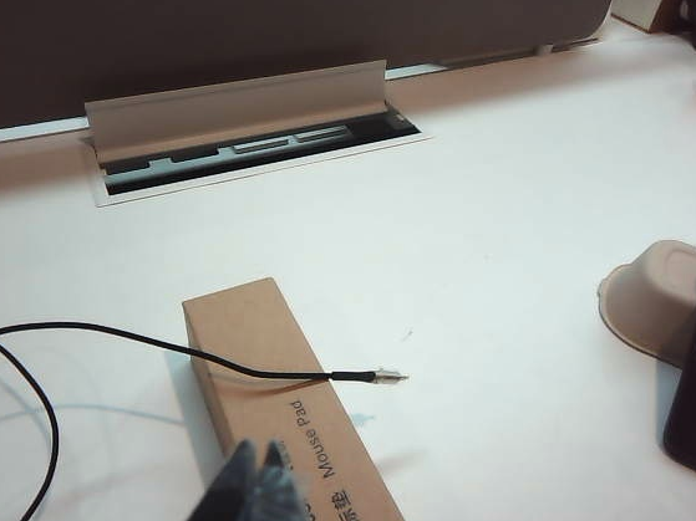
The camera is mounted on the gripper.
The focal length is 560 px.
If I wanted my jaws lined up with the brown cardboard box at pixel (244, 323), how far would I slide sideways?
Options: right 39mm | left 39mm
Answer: left 39mm
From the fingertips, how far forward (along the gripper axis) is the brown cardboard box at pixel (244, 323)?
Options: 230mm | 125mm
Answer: 230mm
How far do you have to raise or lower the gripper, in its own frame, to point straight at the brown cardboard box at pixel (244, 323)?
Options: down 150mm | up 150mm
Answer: down 150mm
